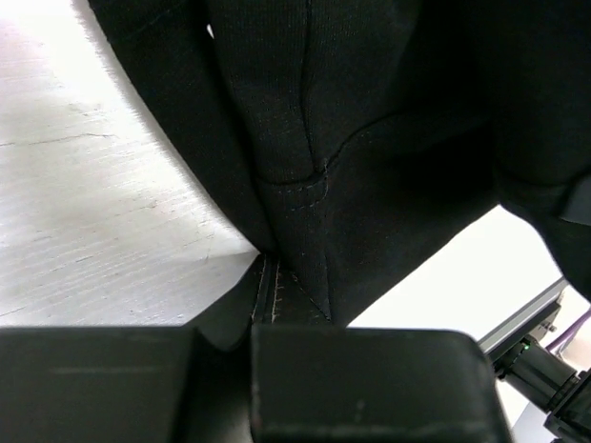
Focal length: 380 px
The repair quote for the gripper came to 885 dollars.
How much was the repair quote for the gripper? 885 dollars
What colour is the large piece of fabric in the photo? The fabric is black.
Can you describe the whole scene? A close-up shows bunched black fabric with stitched seams over a pale, scuffed surface. Dark gripper jaws sit along the bottom edge, close to the cloth. In the lower right corner, part of some black mechanical equipment is visible.
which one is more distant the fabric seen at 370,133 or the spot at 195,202 That would be the fabric seen at 370,133.
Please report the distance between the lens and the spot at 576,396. 407 millimeters.
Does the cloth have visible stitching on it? Yes, it does.
